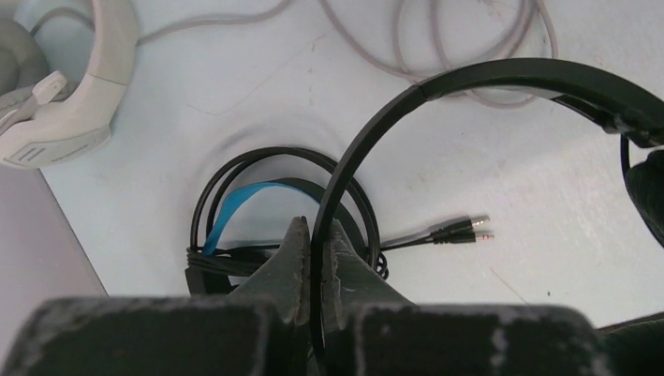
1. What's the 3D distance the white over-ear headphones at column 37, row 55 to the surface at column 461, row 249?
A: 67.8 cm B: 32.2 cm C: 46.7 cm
C
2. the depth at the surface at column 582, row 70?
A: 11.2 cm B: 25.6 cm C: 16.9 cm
A
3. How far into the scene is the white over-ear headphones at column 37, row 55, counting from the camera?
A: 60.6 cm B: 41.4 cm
B
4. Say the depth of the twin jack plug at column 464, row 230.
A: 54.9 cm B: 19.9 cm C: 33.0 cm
C
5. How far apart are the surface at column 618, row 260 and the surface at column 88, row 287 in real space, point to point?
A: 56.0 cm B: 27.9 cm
A
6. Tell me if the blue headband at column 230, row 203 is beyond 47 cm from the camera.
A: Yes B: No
B
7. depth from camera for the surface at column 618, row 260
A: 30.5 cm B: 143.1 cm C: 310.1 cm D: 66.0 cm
A
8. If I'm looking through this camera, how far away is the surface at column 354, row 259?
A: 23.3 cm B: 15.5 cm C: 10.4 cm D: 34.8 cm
C
